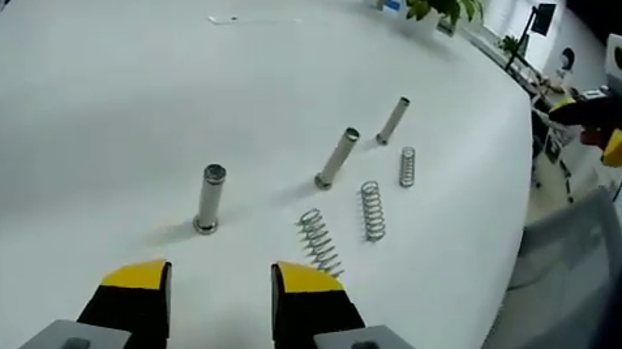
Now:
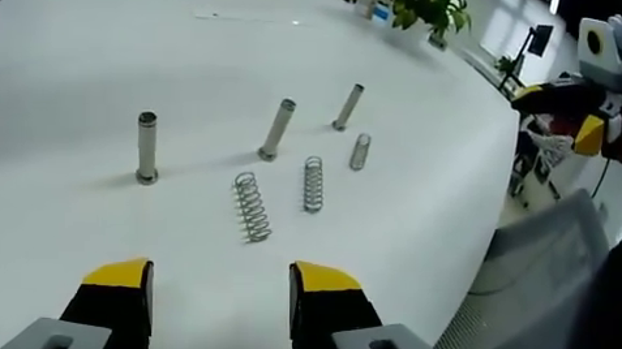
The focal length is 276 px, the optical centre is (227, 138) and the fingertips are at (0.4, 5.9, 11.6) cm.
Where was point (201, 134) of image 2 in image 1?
[252, 166]
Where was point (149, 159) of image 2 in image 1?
[210, 210]
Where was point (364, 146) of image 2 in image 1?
[409, 159]
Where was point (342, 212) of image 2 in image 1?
[401, 238]
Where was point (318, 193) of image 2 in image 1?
[379, 220]
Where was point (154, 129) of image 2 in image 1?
[221, 186]
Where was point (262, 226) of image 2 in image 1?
[334, 264]
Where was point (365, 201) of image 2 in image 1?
[419, 220]
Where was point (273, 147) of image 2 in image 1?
[331, 176]
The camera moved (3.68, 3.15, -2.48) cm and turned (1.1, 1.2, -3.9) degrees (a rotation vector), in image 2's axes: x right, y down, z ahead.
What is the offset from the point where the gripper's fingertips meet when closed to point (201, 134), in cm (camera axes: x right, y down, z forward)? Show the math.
Match in image 1: (252, 166)
Lens distortion: small
Without the rotation = (252, 166) rotated by (-1.1, -1.2, 3.9) degrees = (244, 173)
Disparity in x = 244 − 201 = 43 px
Pixels from centre = 244 − 227 = 17 px
Depth = (focal length × move right − pixels from centre × move ahead) ÷ disparity = (276 × 3.68 − 17 × (-2.48)) ÷ 43 = (1015.68 − (-42.16)) ÷ 43 = 1057.84 ÷ 43 = 24.6 cm
Right of the camera = (x − centre x) × depth ÷ focal length = (201 − 227) × 24.6 ÷ 276 = -2.3 cm
Down from the camera = (y − centre y) × depth ÷ focal length = (134 − 138) × 24.6 ÷ 276 = -0.4 cm
From the fingertips = (right, down, depth) − fingertips = (-2.3, -0.4, 24.6) − (0.4, 5.9, 11.6) = (-2.7, -6.3, 13.0) cm
Is that point where the fingertips would close? no
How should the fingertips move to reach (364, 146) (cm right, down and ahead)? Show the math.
Match in image 1: (409, 159)
Lens distortion: too large to triangulate
Depth by eye ≈ 27.2 cm
Right of the camera ≈ 14.8 cm
Down from the camera ≈ 0.8 cm
From the fingertips = (right, down, depth) − fingertips = (14.8, 0.8, 27.2) − (0.4, 5.9, 11.6) = (14.4, -5.1, 15.6) cm
Is that point where the fingertips would close? no
